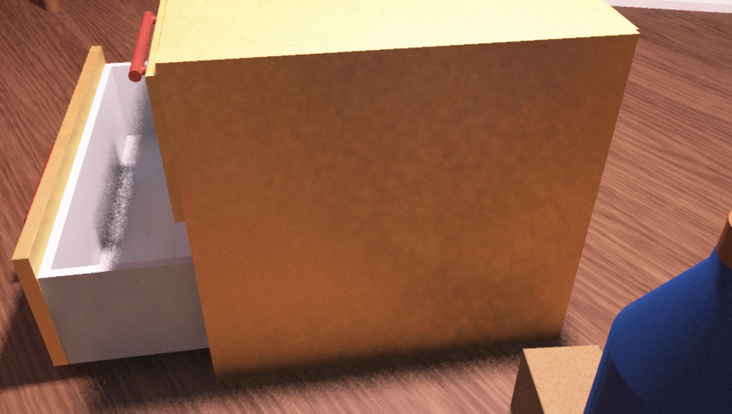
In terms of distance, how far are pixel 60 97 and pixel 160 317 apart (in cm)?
57.2

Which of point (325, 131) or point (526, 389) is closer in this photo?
point (325, 131)

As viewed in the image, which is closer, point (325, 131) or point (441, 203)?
point (325, 131)

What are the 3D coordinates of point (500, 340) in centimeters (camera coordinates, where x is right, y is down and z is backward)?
(12.2, 12.1, -62.0)

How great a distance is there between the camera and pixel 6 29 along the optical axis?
47.13 inches

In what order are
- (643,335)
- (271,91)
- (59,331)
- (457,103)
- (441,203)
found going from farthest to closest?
(59,331) → (441,203) → (457,103) → (271,91) → (643,335)

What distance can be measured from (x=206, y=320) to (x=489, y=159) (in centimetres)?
25.5

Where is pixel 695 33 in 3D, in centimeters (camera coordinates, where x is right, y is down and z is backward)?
(58.5, -30.9, -121.1)

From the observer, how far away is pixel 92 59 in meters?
0.783

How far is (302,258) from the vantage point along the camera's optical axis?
1.714ft

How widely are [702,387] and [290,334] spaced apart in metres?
0.354

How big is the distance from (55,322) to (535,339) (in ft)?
1.363

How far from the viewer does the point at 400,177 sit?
0.492m

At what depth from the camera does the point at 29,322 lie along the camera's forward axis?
644 mm

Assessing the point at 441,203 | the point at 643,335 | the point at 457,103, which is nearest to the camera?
the point at 643,335

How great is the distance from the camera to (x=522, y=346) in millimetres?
626

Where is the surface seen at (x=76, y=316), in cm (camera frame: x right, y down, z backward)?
(-23.5, 8.9, -55.4)

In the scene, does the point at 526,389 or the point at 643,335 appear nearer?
the point at 643,335

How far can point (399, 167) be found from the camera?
1.597ft

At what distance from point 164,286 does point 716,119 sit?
0.801 m

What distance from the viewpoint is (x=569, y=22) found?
1.537 ft

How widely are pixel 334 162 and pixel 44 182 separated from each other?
0.912 ft

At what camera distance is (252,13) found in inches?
18.79
